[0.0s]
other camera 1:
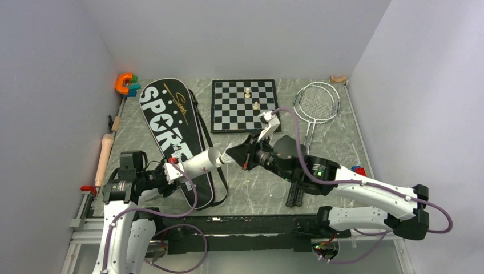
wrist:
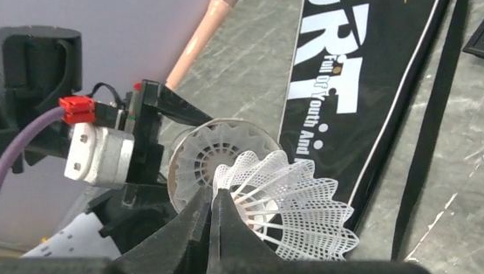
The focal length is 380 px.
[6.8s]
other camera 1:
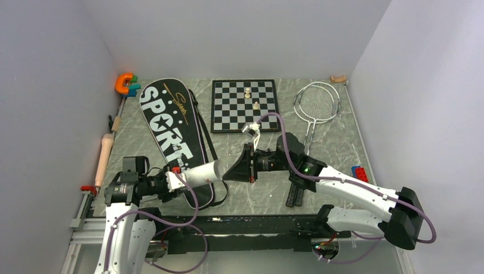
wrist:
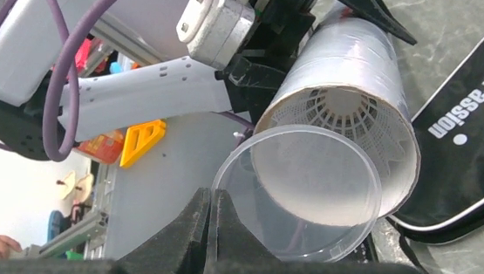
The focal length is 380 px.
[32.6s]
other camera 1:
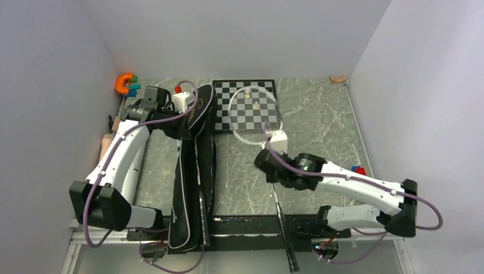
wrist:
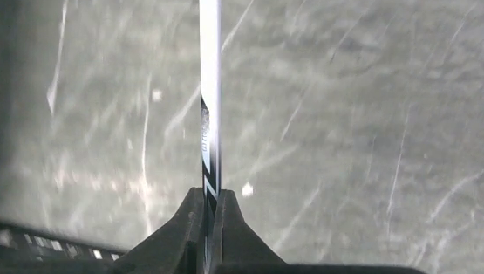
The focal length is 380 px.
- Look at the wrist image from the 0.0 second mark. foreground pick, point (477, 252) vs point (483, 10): point (477, 252)
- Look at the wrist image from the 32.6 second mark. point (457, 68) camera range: 29.9 cm
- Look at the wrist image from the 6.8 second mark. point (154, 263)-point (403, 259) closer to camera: point (154, 263)
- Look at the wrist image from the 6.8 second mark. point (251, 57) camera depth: 28.9 cm
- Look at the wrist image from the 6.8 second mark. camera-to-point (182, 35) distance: 23.6 cm
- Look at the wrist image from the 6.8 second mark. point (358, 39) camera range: 22.3 cm
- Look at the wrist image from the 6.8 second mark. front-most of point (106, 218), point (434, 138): point (434, 138)
